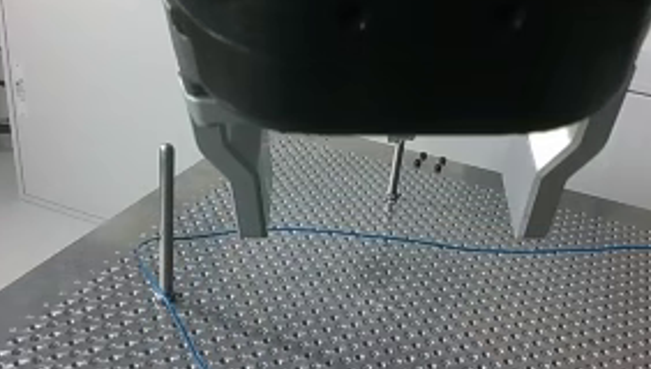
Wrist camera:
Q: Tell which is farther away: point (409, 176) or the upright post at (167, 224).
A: point (409, 176)
